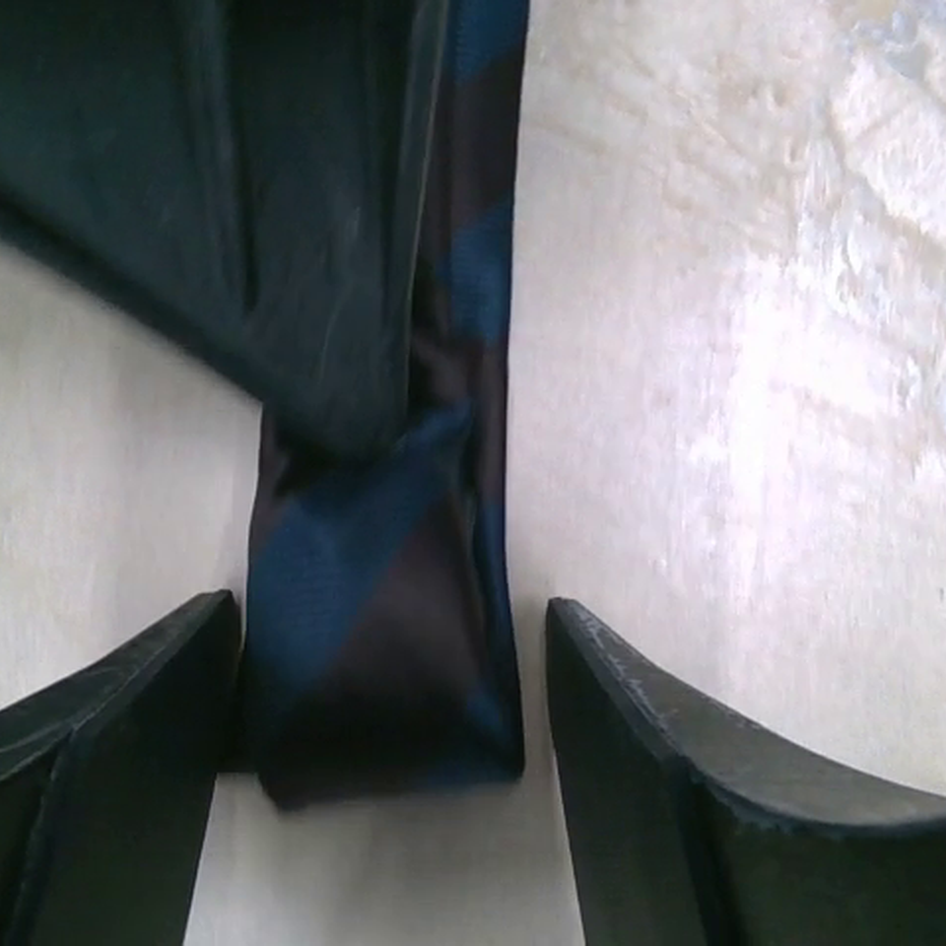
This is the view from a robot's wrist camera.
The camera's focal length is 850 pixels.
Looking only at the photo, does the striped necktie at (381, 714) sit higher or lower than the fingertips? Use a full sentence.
The striped necktie at (381, 714) is lower in the photo.

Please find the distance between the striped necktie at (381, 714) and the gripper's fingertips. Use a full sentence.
From the fingertips, the distance to the striped necktie at (381, 714) comes to 2.1 centimeters.

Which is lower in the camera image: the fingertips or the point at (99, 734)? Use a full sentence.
The point at (99, 734) is lower in the camera image.

